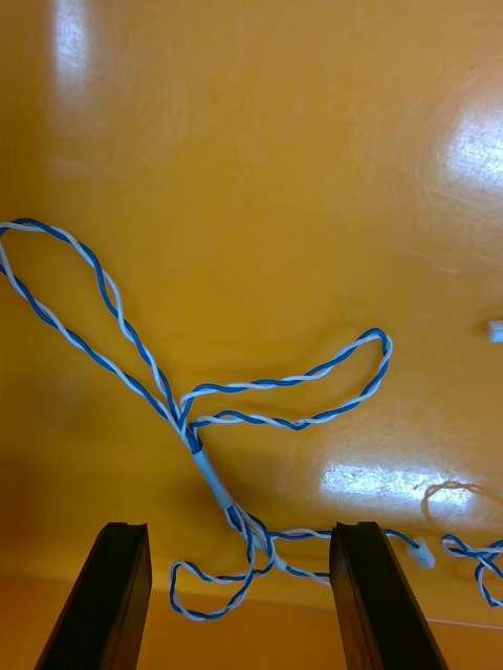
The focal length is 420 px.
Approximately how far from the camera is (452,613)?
0.155 meters

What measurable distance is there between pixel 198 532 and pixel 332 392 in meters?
0.066

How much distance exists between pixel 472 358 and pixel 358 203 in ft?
0.174

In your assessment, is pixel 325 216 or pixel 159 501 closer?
pixel 325 216

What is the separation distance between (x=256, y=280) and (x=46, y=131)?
5.6 centimetres

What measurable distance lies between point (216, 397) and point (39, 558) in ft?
0.288

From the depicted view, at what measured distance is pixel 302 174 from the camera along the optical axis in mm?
91

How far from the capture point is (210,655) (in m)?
0.132

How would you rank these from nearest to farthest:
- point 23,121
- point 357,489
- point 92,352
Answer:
point 23,121, point 92,352, point 357,489

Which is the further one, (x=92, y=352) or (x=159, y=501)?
(x=159, y=501)

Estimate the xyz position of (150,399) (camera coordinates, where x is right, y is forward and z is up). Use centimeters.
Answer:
(-2.5, 11.2, -1.8)

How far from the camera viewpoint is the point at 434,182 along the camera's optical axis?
92 mm

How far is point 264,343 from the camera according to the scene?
107 mm

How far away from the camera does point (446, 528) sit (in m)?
0.135

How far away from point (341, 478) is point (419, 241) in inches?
2.88

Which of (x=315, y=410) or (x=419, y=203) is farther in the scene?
(x=315, y=410)

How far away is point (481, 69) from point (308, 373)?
77 millimetres

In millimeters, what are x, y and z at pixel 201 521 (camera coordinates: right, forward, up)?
(-13, 132, -60)

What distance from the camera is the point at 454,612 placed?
15.4 cm

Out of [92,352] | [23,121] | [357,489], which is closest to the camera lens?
[23,121]

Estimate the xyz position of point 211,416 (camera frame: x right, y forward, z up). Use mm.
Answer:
(-9, 116, -23)

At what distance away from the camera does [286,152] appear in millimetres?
89

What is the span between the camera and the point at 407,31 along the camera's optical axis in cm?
8.1
